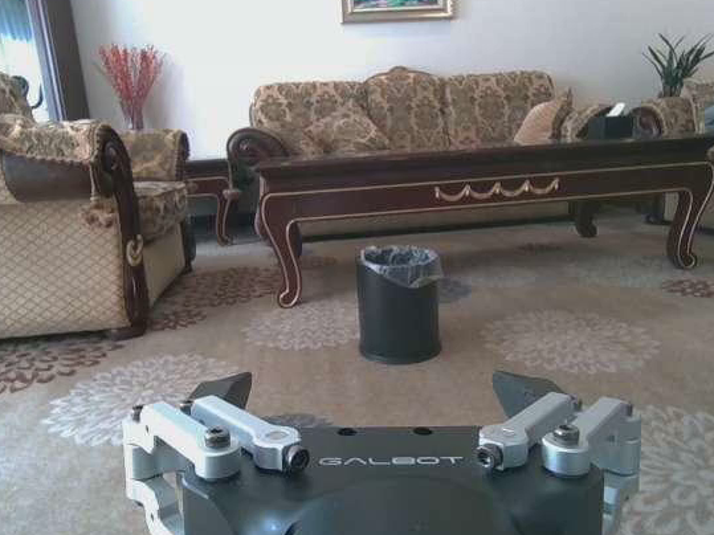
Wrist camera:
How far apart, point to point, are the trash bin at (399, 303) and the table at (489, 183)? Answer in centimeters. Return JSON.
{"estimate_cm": 76.0}

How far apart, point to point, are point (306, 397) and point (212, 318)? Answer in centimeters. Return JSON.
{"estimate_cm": 72.6}

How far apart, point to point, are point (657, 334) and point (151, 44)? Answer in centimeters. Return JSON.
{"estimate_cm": 347.6}

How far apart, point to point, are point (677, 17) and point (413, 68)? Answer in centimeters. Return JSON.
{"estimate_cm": 200.9}

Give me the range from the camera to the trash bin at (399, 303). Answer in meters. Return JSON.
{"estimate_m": 1.313}

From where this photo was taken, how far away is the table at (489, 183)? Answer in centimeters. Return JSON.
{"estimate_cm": 185.6}

